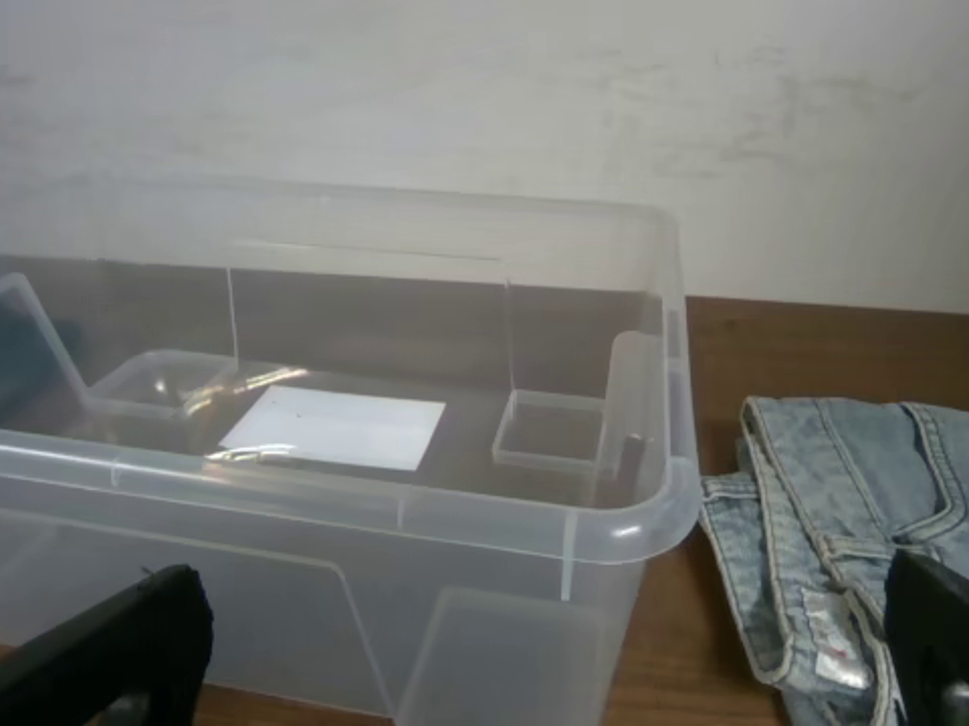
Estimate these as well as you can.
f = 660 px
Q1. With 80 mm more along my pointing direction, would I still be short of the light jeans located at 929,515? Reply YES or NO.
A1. YES.

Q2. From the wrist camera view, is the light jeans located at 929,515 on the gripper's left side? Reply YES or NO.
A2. NO.

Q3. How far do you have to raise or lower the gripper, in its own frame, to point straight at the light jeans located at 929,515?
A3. Down: 128 mm.

